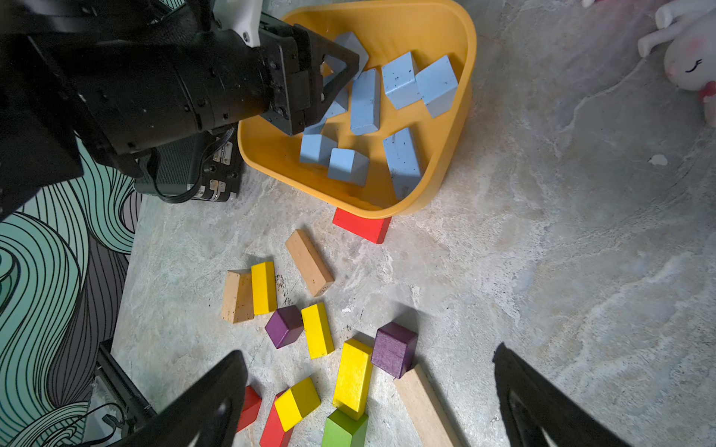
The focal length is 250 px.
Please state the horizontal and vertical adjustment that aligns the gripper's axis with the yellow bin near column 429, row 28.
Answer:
right 5.2 cm, then up 12.8 cm
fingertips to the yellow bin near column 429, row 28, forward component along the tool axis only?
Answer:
19.5 cm
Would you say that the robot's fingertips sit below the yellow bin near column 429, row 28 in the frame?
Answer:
yes
